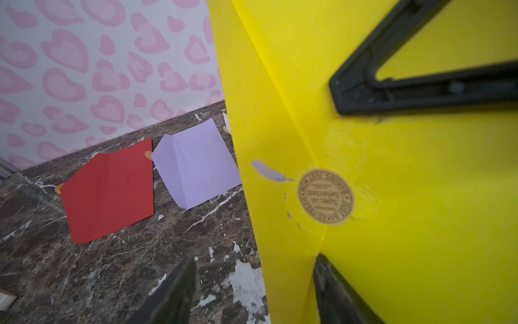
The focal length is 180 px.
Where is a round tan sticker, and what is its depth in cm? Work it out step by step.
Position in the image: (325, 196)
Endpoints: (308, 213), (342, 179)
Apparent size = √((342 − 308)² + (213 − 179)²) = 48 px
Physical size ≈ 2.2 cm
Depth = focal length × physical size ÷ apparent size = 180 × 2.2 ÷ 48 = 8.3 cm
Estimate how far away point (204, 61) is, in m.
0.484
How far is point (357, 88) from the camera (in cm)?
6.7
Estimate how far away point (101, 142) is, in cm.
51.3
